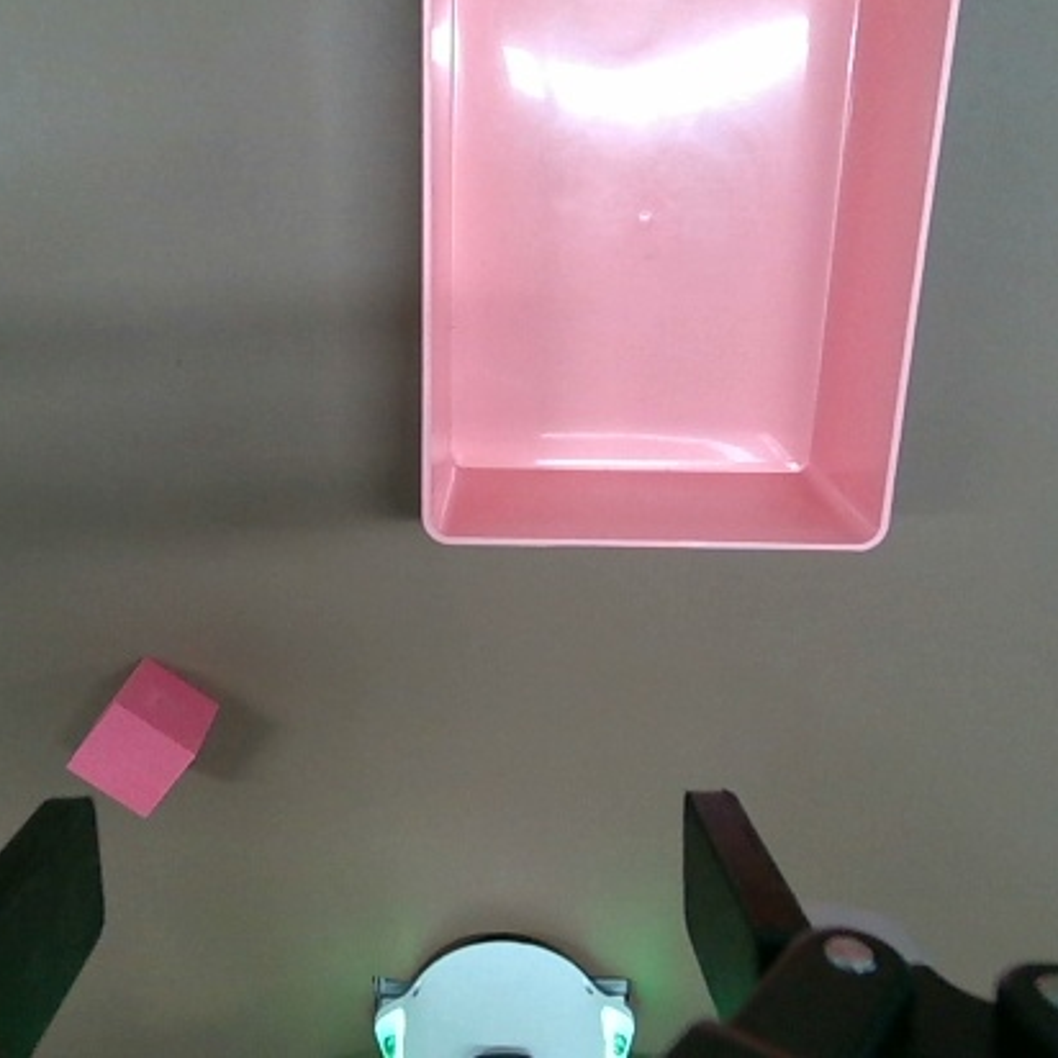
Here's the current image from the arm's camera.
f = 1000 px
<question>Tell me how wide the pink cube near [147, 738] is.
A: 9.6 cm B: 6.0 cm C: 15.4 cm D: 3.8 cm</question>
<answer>B</answer>
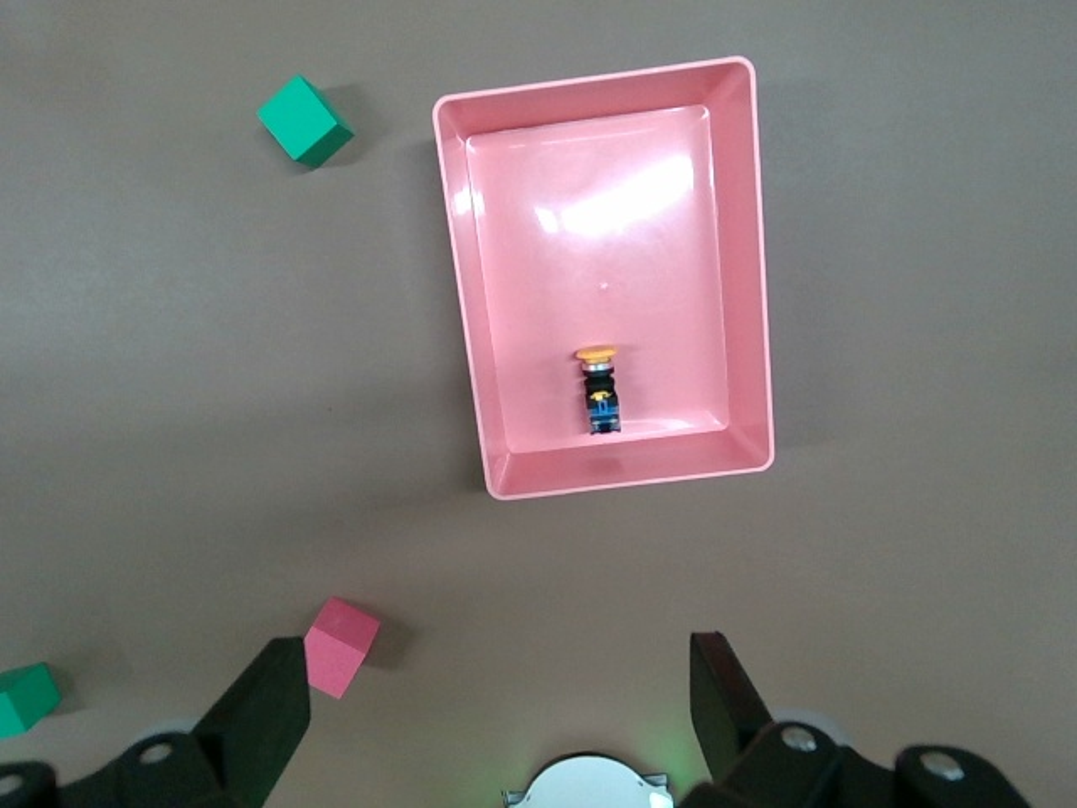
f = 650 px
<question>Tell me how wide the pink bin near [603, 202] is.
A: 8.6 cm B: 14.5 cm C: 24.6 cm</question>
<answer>C</answer>
